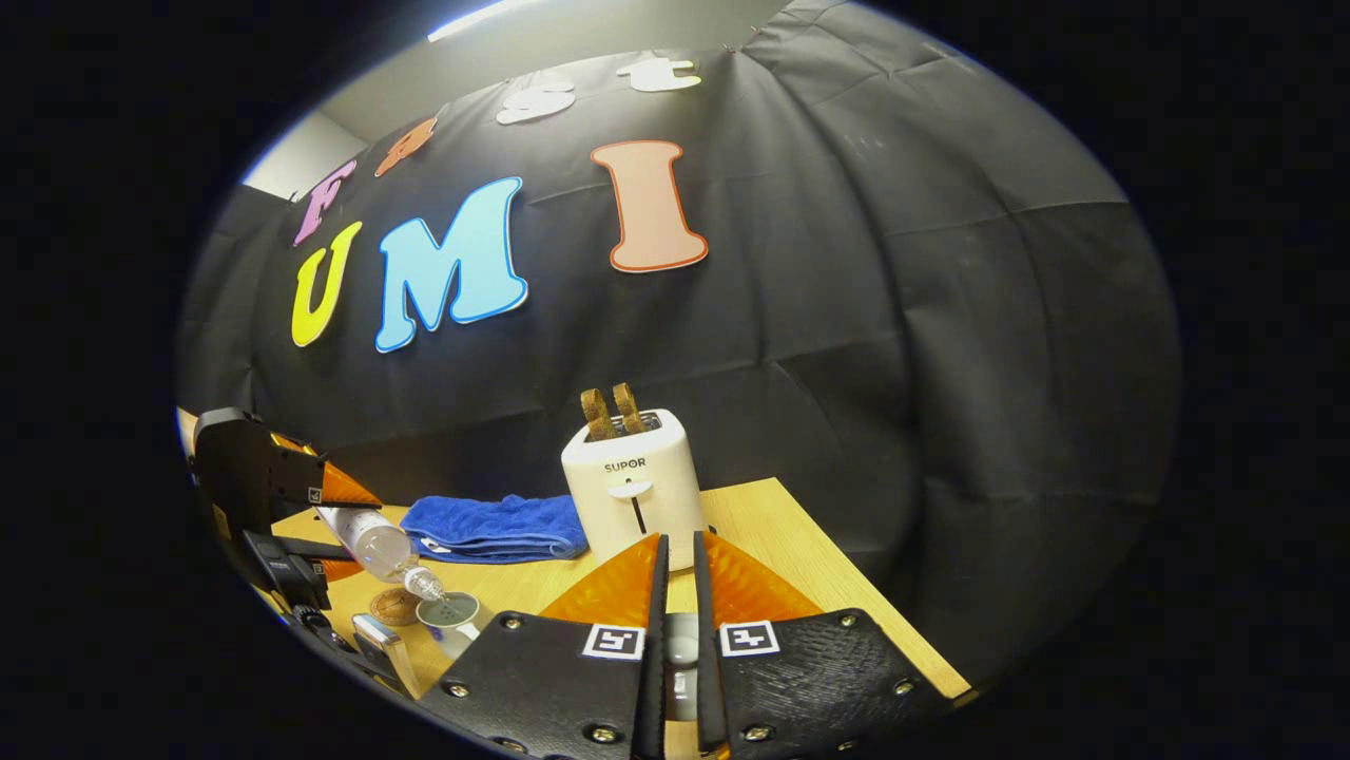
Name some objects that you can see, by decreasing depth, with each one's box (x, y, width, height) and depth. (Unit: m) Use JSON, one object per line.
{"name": "colorful letter cutout", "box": [592, 140, 116, 132], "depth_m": 0.503}
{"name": "colorful letter cutout", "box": [375, 177, 152, 176], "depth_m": 0.458}
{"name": "blue towel", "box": [401, 495, 186, 69], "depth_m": 0.373}
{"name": "white toaster", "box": [561, 408, 146, 163], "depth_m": 0.275}

